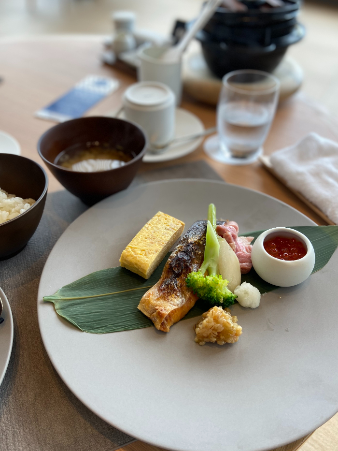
### Does the grilled salmon fillet located at (x=174, y=281) fit in 0.091 meters of space side to side? (Y/N)
Y.

### Judging from the image, how far is the dark brown soup bowl located at (x=92, y=134) from the grilled salmon fillet located at (x=174, y=281)? In m, please.
Approximately 0.224 meters.

### What's the drinking glass's width? In m, please.
Approximately 0.070 meters.

### How long does the drinking glass measure from end to end? In m, please.
Approximately 0.118 meters.

### Which of the broccoli floret located at (x=210, y=264) and the drinking glass is at the greater distance from the camera?
The drinking glass.

### The dark brown soup bowl located at (x=92, y=134): how wide? In m, please.
Approximately 0.115 meters.

